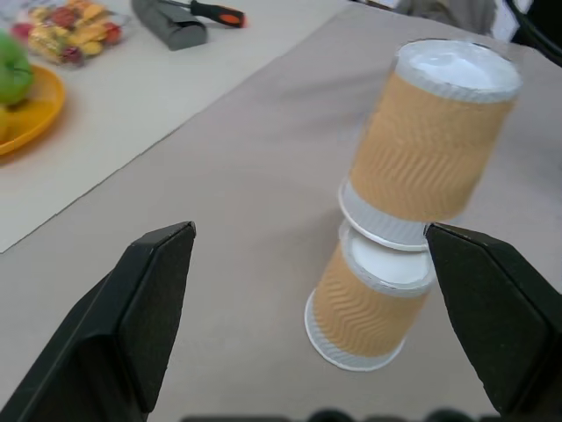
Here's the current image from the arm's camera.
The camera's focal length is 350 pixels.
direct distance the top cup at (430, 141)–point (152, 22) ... 528 millimetres.
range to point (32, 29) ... 453 millimetres.
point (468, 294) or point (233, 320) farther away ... Point (233, 320).
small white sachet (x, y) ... No small white sachet in view.
